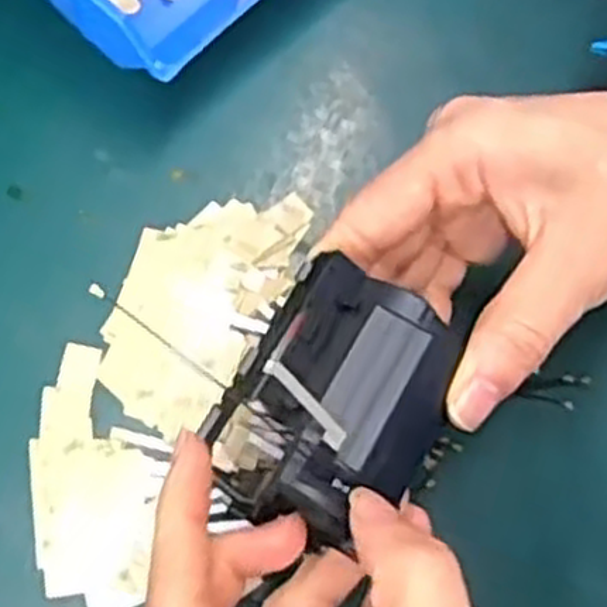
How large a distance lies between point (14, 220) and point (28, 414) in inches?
2.82

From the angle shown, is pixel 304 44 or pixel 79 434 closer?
pixel 79 434

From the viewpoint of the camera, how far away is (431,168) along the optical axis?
0.914 ft

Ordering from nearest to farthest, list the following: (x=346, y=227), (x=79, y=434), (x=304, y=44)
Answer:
1. (x=346, y=227)
2. (x=79, y=434)
3. (x=304, y=44)

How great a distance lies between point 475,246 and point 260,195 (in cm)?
9.7

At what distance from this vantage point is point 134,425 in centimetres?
35.4

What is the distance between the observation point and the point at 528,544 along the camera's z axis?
0.360 m

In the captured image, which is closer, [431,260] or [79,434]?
[431,260]

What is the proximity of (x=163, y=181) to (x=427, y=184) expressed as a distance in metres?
0.131

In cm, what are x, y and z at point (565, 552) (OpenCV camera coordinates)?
(8.8, 8.4, 36.2)

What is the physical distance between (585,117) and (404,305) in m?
0.073

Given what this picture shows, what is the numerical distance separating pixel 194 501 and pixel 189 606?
23mm

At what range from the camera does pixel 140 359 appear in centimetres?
35.7

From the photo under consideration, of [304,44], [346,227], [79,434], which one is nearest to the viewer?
[346,227]

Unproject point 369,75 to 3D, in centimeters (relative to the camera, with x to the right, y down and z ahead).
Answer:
(2.7, -9.3, 40.0)

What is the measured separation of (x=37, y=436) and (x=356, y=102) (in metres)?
0.177

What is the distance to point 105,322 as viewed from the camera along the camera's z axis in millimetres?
360

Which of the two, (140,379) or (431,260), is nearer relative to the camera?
(431,260)

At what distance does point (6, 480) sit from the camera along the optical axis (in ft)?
1.144

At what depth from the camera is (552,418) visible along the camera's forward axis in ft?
1.222

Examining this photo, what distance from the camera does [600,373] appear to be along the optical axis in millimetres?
376

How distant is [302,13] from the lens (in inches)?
15.73

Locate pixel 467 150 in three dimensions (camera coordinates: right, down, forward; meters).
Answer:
(0.045, -0.042, 0.275)
